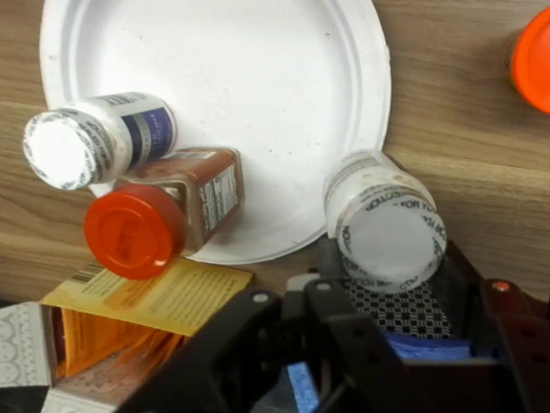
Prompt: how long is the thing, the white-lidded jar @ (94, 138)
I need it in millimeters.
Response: It comes to about 88 millimeters.

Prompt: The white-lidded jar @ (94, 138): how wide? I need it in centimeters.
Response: The white-lidded jar @ (94, 138): about 4.5 centimeters.

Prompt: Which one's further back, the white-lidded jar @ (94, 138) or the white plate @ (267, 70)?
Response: I think the white plate.

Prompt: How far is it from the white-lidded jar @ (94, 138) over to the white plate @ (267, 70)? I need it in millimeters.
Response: About 109 millimeters apart.

